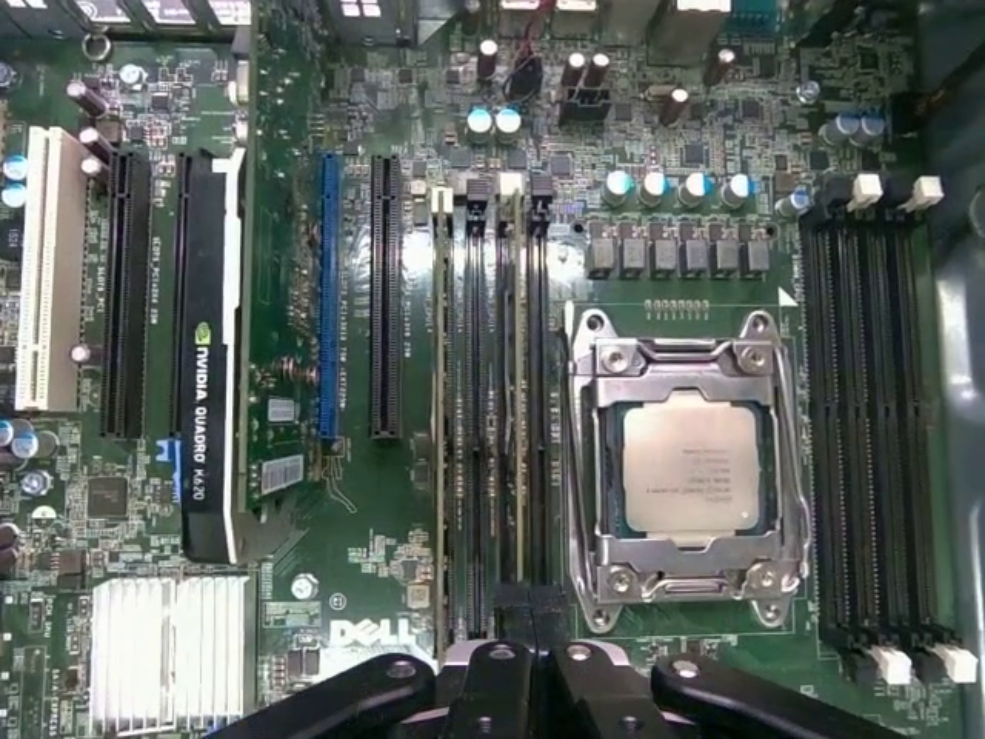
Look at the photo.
In a depth map coloured red for near and blue for far, would the black card at (208,354) be redder than the CPU? -> Yes
Asked which side of the CPU the black card at (208,354) is on, which answer would be a lie, right or left? -> Right
If I put my fingers on the left side of the CPU, from the camera's view, are they between the CPU and the black card at (208,354)? -> Yes
Which would a tape measure from the camera show a bigger reading for, the black card at (208,354) or the CPU? -> The CPU
Once the picture is rotated 180 degrees, which would have the larger top-origin y pixel value, the CPU or the black card at (208,354)? -> The black card
